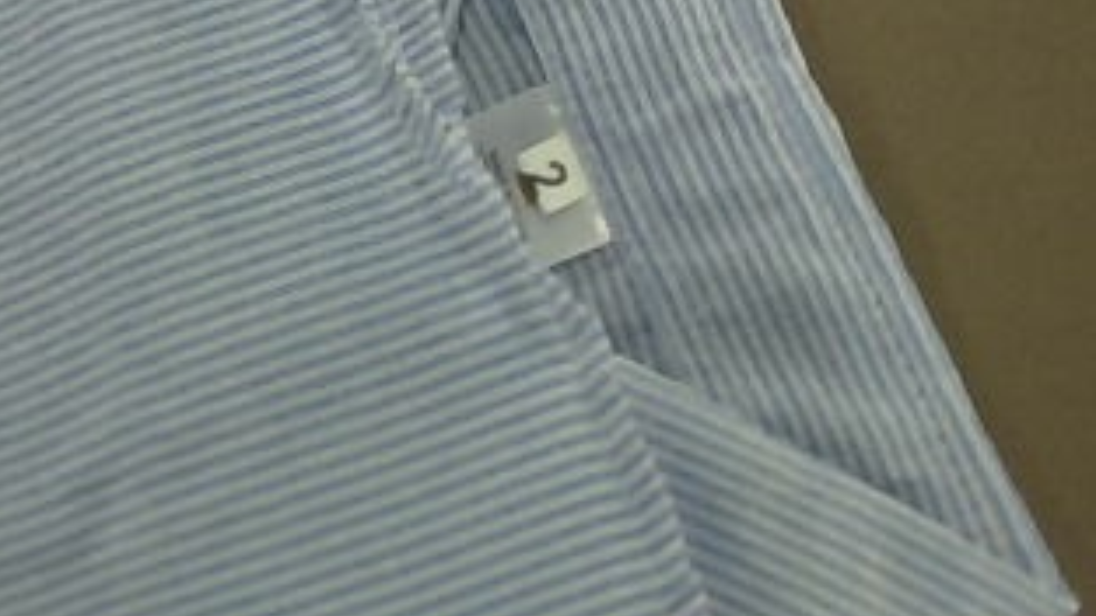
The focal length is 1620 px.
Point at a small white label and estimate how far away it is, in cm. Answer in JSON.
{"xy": [523, 138], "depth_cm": 22.9}
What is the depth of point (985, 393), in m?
0.23
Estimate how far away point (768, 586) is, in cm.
21.8
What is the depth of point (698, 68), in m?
0.23
